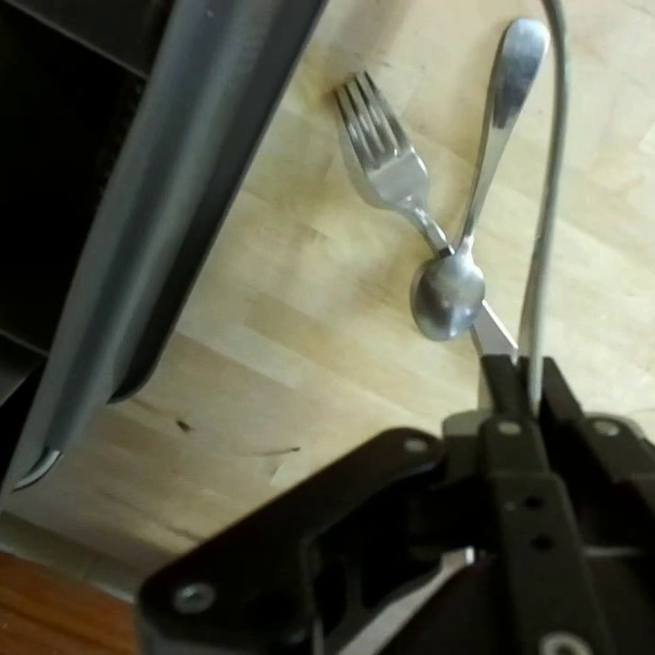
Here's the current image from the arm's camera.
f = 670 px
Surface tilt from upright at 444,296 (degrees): 79
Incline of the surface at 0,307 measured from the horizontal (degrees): 84
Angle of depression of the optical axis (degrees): 63
